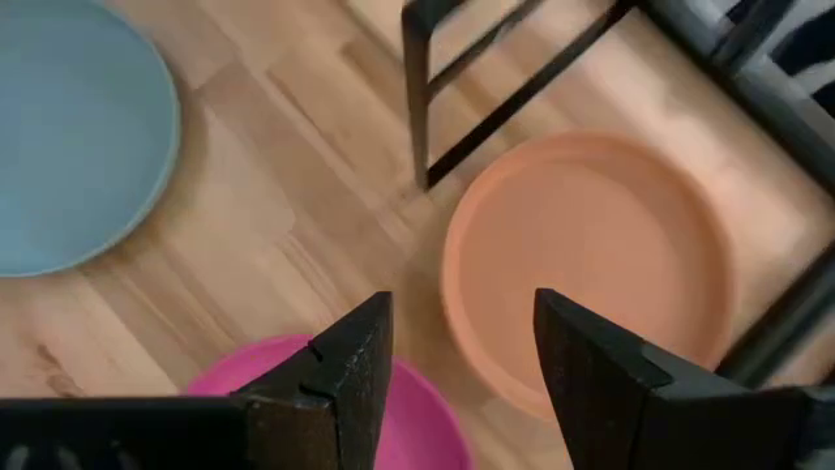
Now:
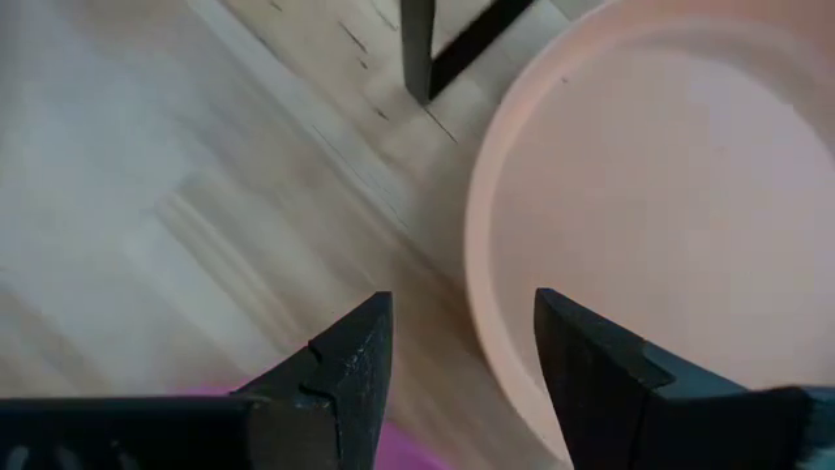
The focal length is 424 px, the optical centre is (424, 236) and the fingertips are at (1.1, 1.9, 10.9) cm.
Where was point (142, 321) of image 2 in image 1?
[267, 304]
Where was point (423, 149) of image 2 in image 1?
[423, 216]
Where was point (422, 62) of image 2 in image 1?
[422, 169]
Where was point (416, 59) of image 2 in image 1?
[419, 167]
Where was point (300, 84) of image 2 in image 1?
[359, 177]
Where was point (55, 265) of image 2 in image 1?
[222, 269]
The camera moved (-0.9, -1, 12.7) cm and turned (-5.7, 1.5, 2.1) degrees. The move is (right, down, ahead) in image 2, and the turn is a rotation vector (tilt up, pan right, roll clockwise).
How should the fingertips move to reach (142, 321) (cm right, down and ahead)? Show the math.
In image 1: (267, 304)
Lens distortion: small
With the camera's turn undone = (267, 304) rotated by (5.7, -1.5, -2.1) degrees = (258, 268)
Disparity in x = 258 − 142 = 116 px
Pixels from centre = 258 − 424 = -166 px
Depth = (focal length × move right − pixels from centre × move ahead) / disparity = (424 × (-0.9) − (-166) × 12.7) / 116 = (-381.6 − (-2108.2)) / 116 = 1726.6 / 116 = 14.9 cm
Right of the camera ≈ -10.1 cm
Down from the camera ≈ 3.1 cm
From the fingertips = (right, down, depth) − fingertips = (-10.1, 3.1, 14.9) − (1.1, 1.9, 10.9) = (-11.2, 1.2, 4.0) cm
Between the fingers? no
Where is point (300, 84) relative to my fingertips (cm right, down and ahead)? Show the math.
In image 1: (359, 177)
Lens distortion: small
With the camera's turn undone = (359, 177) rotated by (5.7, -1.5, -2.1) degrees = (343, 136)
Disparity in y = 136 − 84 = 52 px
Pixels from centre = 136 − 236 = -100 px
Depth = (focal length × move down − pixels from centre × move ahead) / disparity = (424 × (-1) − (-100) × 12.7) / 52 = (-424 − (-1270)) / 52 = 846 / 52 = 16.3 cm
Right of the camera = (x − centre x) × depth / focal length = (300 − 424) × 16.3 / 424 = -4.8 cm
Down from the camera = (y − centre y) × depth / focal length = (84 − 236) × 16.3 / 424 = -5.8 cm
From the fingertips = (right, down, depth) − fingertips = (-4.8, -5.8, 16.3) − (1.1, 1.9, 10.9) = (-5.9, -7.7, 5.4) cm
Between the fingers? no
